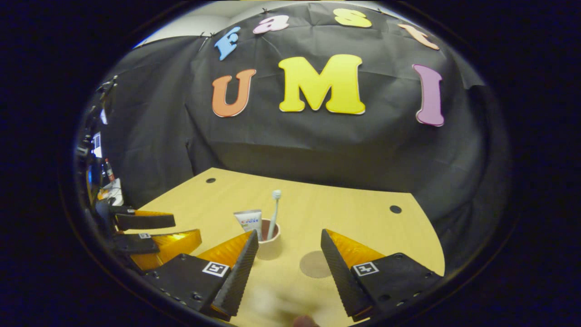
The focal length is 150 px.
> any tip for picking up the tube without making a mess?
Grip it lightly and lift it straight up, so you don't squeeze out the contents or tip over what's holding it.
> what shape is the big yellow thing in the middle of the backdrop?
It's shaped like a capital letter M.
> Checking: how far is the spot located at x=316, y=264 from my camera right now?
Close to 26.2 centimetres.
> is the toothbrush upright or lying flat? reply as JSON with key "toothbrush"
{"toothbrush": "upright"}
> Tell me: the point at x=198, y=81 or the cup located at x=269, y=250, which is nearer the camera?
It looks like the cup located at x=269, y=250 is nearer.
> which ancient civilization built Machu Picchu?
The Inca
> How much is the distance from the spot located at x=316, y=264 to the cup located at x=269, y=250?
Around 11.7 centimetres.
